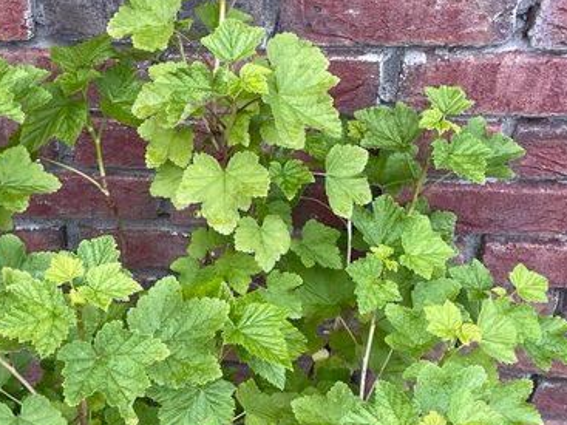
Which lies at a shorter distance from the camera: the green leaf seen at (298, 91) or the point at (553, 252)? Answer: the green leaf seen at (298, 91)
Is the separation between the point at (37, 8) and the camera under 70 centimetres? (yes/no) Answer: no
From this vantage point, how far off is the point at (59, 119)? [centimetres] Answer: approx. 107.5 centimetres
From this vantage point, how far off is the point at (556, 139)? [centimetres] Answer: approx. 118.5 centimetres
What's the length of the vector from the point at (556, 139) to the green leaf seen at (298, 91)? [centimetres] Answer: approx. 33.9 centimetres
